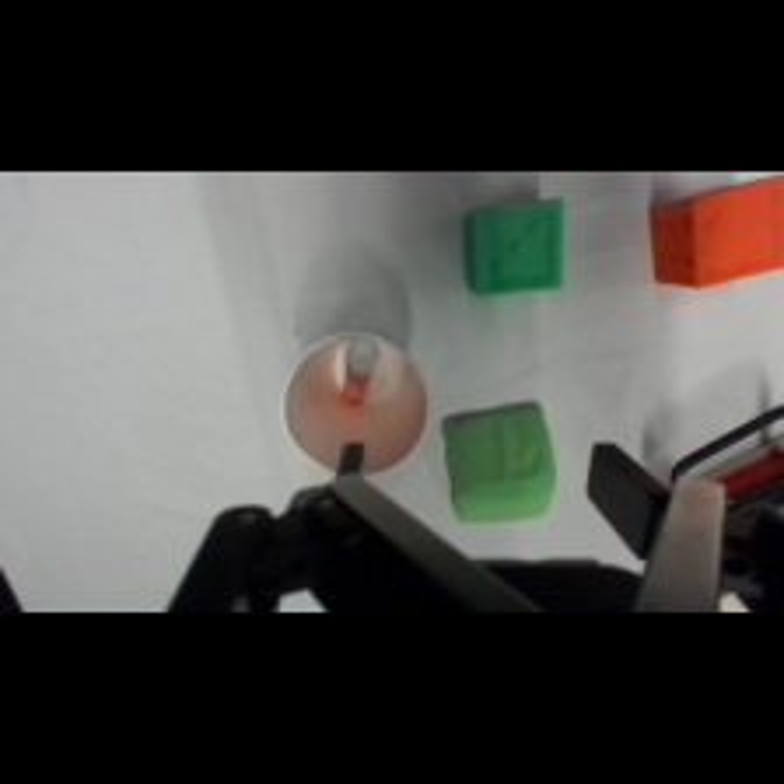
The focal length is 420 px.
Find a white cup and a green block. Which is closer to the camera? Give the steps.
White cup: pixel (390, 421), depth ≈ 30.7 cm
Green block: pixel (509, 250), depth ≈ 27.3 cm
Comparison: 27.3 < 30.7
Closer: green block
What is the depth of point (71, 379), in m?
0.366
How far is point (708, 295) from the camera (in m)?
0.318
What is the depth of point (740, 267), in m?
0.263
